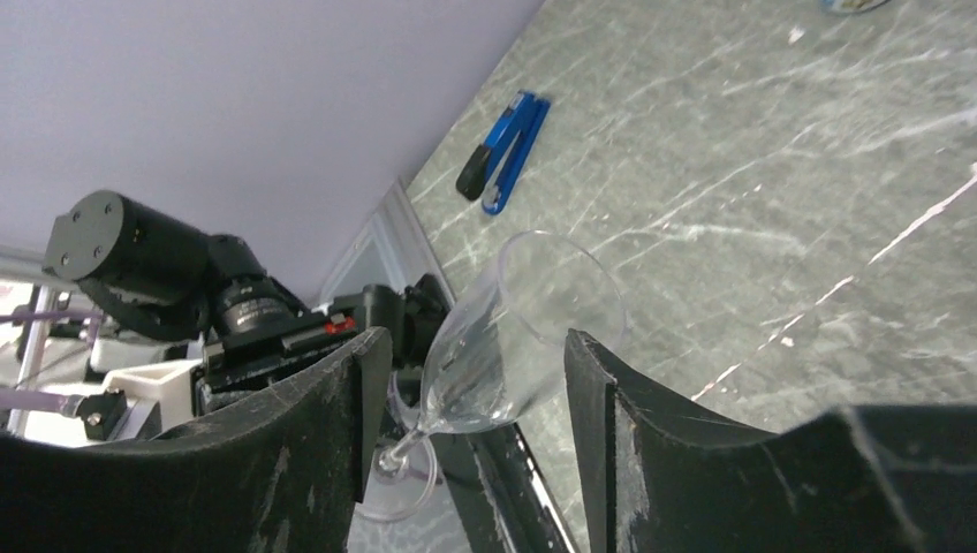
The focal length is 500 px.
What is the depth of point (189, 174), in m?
0.647
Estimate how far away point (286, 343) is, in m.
0.313
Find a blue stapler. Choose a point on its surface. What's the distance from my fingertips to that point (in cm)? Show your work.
Where the fingertips would meet: at (478, 337), depth ≈ 14.9 cm
Blue stapler: at (520, 121), depth ≈ 58.7 cm
Ahead = object depth - fingertip depth = 58.7 - 14.9 = 43.8 cm
Right of the fingertips ≈ 3.2 cm
Down from the fingertips ≈ -19.8 cm
Total distance = sqrt(ahead^2 + right^2 + down^2) = sqrt(43.8^2 + 3.2^2 + (-19.8)^2) = 48.2 cm
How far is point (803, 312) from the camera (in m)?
0.369
